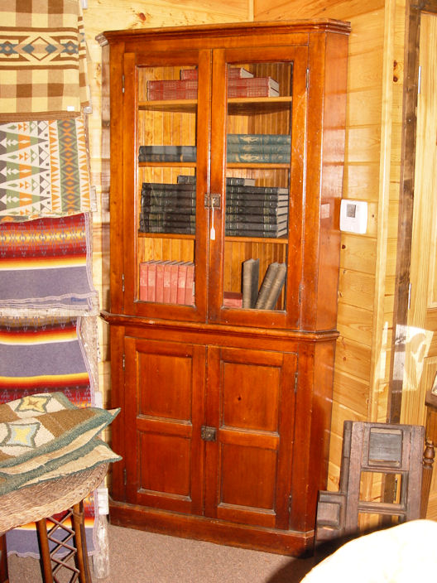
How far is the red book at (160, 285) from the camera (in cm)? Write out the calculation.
Edges: (160, 262), (159, 303)
True size ~ 15.9 cm
Size in pixels = sqrt((160 - 159)**2 + (303 - 262)**2) = 41 px
Focal length ~ 620 px
Distance from the camera = focal length * true size / size in pixels = 620 * 15.9 / 41 = 240.4 cm
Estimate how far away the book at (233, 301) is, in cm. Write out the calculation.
Edges: (223, 300), (242, 300)
True size ~ 7.1 cm
Size in pixels = 242 - 223 = 19 px
Distance from the camera = focal length * true size / size in pixels = 620 * 7.1 / 19 = 231.7 cm
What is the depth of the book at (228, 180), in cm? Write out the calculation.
Edges: (177, 179), (255, 181)
True size ~ 28.8 cm
Size in pixels = sqrt((255 - 177)**2 + (181 - 179)**2) = 78 px
Distance from the camera = focal length * true size / size in pixels = 620 * 28.8 / 78 = 228.9 cm
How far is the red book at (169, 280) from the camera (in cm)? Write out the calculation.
Edges: (169, 261), (168, 304)
True size ~ 16.4 cm
Size in pixels = sqrt((169 - 168)**2 + (304 - 261)**2) = 43 px
Distance from the camera = focal length * true size / size in pixels = 620 * 16.4 / 43 = 236.5 cm
